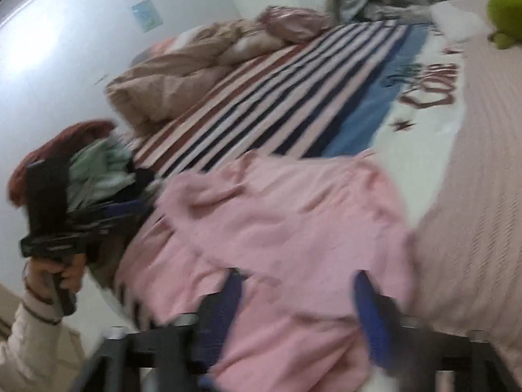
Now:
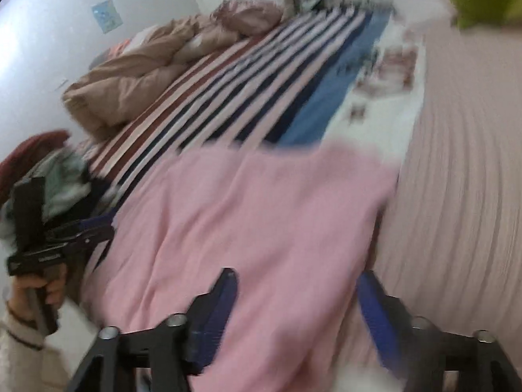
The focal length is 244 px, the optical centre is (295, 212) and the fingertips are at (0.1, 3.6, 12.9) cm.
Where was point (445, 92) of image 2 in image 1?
[484, 106]
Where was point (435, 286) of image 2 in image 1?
[469, 290]
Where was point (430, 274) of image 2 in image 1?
[466, 278]
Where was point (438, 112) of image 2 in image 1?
[479, 127]
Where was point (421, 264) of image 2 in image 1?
[457, 267]
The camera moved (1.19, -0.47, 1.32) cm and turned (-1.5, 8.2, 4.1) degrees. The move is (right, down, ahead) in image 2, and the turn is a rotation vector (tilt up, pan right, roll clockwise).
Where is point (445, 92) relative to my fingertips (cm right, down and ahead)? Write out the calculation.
Match in image 1: (484, 106)
Lens distortion: too large to triangulate
Depth ~ 20.9 cm
Right of the camera ~ 16.9 cm
Down from the camera ~ -13.4 cm
From the fingertips = (right, down, depth) - fingertips = (16.9, -13.4, 20.9) - (0.1, 3.6, 12.9) = (16.8, -17.0, 8.0) cm
If I closed now, would that point be between the fingertips? no
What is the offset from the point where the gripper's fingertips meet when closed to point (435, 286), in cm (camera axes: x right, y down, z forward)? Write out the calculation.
Match in image 1: (469, 290)
Lens distortion: too large to triangulate
Depth ~ 11.0 cm
Right of the camera ~ 7.5 cm
Down from the camera ~ 4.0 cm
From the fingertips = (right, down, depth) - fingertips = (7.5, 4.0, 11.0) - (0.1, 3.6, 12.9) = (7.4, 0.4, -1.9) cm
If I closed now, would that point be between the fingertips? no
